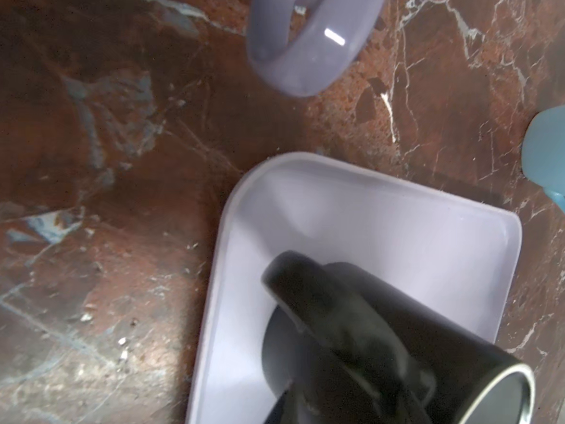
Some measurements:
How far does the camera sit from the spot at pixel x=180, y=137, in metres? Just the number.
0.133
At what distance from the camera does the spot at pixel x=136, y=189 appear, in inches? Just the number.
5.1
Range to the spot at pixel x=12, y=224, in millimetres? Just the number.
118
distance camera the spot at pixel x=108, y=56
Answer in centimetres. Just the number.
12.0
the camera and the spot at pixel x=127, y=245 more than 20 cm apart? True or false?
False.
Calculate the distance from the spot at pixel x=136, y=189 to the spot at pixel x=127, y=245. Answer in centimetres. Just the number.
2.0
